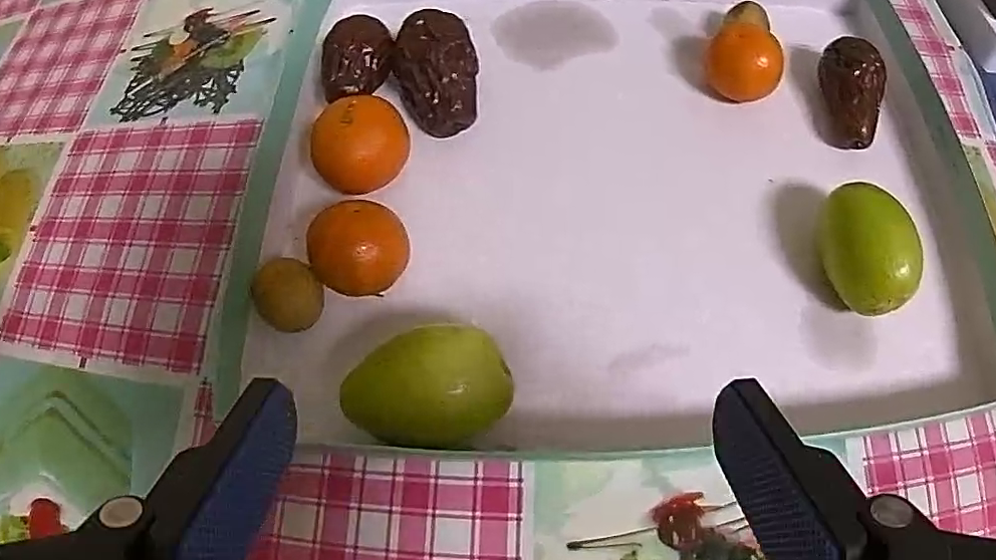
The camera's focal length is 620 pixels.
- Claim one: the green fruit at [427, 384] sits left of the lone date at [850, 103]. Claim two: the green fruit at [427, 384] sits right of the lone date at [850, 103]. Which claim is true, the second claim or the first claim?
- the first claim
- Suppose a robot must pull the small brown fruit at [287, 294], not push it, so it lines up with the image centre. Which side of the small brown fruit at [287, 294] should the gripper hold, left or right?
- right
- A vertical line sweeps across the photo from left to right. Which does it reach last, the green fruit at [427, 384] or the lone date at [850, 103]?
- the lone date
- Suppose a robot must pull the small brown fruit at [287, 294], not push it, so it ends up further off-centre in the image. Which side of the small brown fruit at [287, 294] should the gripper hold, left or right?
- left
